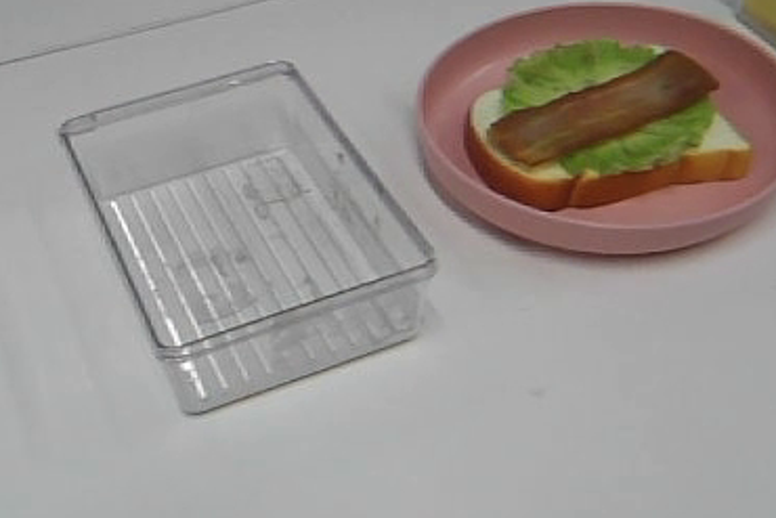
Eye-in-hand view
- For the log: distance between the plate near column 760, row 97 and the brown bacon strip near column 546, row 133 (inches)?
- I'd say 5.3 in.
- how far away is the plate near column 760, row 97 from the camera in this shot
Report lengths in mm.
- 583 mm, roughly.
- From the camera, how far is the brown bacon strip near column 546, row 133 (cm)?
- Somewhere near 54.8 cm.
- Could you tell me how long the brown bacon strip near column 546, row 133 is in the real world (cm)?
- 12.4 cm.
